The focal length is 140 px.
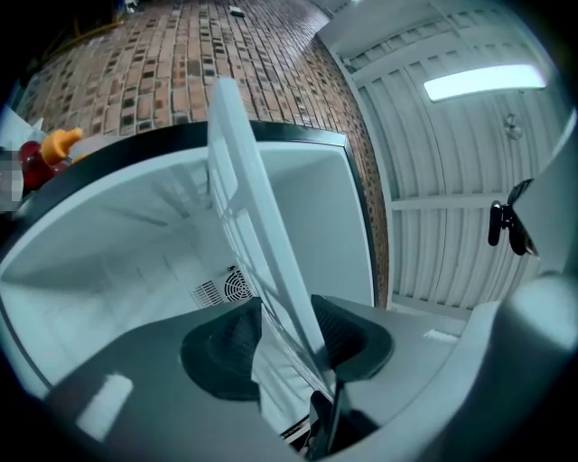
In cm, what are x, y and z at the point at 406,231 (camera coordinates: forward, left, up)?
(139.0, -148.9, -2.2)

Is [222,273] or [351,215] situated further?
[222,273]

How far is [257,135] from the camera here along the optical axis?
89 mm

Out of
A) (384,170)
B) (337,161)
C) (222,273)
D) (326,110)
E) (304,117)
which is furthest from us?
(384,170)

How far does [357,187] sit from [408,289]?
2362 millimetres

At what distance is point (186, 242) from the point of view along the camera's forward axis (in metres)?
0.21

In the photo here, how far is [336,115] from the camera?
71.3cm

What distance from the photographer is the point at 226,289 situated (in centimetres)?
25.5

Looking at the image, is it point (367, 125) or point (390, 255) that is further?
point (390, 255)

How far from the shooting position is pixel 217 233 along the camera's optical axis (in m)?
0.24

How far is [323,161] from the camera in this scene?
0.16 meters

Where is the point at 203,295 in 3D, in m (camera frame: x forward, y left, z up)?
(0.231, 0.170, -0.133)

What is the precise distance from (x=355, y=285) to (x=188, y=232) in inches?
12.17

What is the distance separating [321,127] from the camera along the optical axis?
0.63 metres

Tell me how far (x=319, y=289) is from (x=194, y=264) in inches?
9.26

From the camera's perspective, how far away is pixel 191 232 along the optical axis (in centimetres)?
21.8

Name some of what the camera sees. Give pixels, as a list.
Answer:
- shelf [243,171]

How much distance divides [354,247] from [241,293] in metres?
0.24
